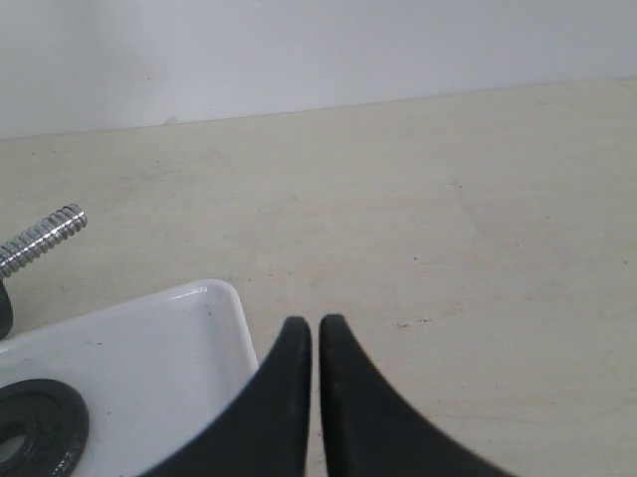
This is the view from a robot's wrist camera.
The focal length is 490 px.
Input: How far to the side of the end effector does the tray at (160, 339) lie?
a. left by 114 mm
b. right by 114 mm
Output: a.
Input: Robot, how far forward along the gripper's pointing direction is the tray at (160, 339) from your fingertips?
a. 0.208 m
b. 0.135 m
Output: a.
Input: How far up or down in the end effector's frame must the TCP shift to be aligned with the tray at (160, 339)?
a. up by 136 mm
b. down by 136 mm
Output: b.
